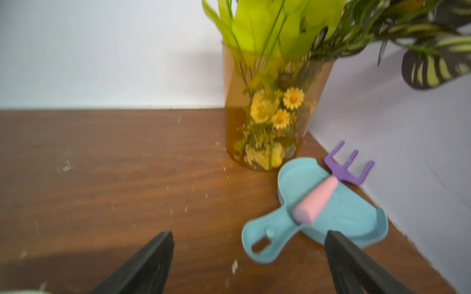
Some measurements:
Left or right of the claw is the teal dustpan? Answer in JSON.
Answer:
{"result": "right"}
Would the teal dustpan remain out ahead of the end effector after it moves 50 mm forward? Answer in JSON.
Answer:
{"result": true}
